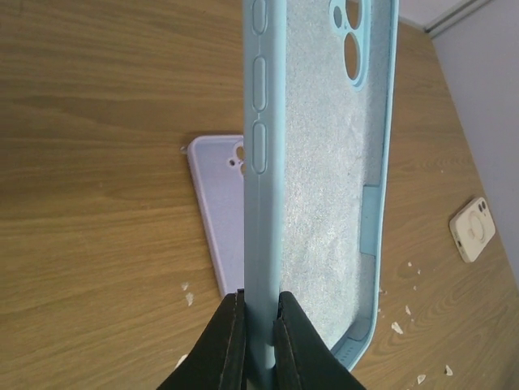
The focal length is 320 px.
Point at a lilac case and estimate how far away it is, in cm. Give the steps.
Position in the image: (215, 156)
Opposite edges: (215, 136), (215, 272)
Size in the image = 272 − 136 = 136 px
Physical size ≈ 12.2 cm
Distance = focal length × physical size / size in the image = 320 × 12.2 / 136 = 28.7 cm
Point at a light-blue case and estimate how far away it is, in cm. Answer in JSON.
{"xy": [302, 99], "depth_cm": 10.0}
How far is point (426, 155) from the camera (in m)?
0.541
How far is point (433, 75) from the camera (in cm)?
65.1
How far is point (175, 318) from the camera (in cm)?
23.9
